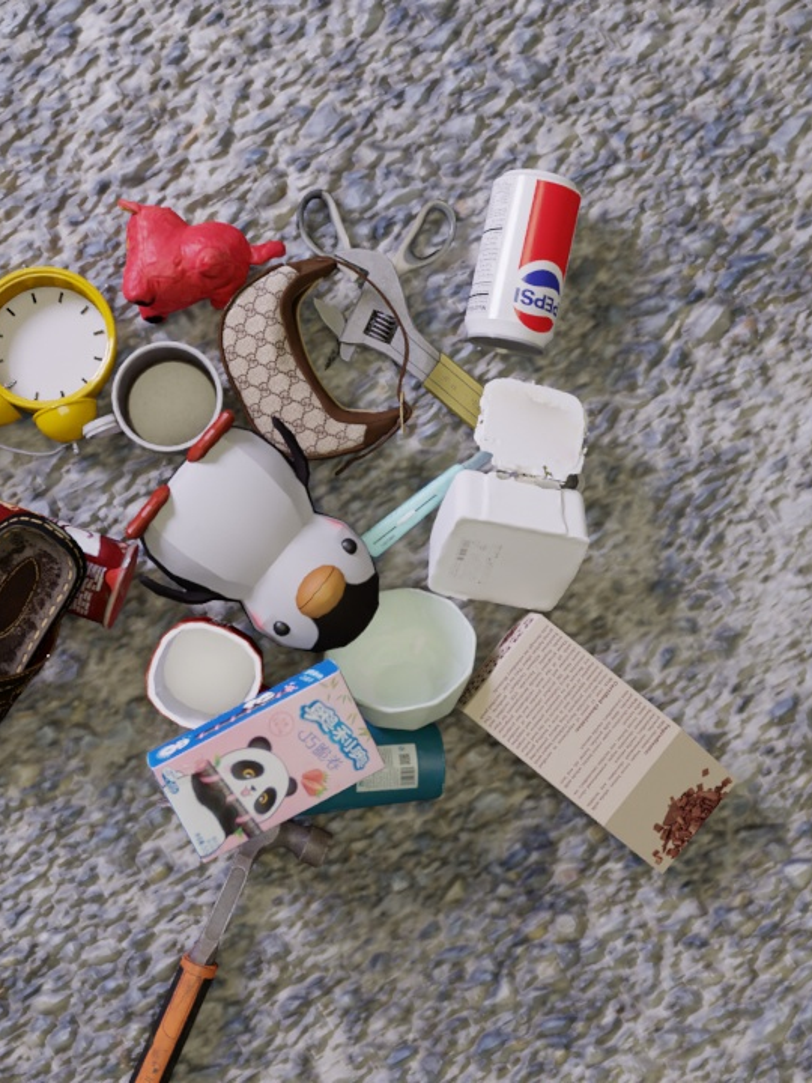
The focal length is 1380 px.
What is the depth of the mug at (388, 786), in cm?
107.6
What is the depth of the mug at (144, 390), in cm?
108.0
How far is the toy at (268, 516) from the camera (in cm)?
104.6
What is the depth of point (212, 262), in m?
1.037
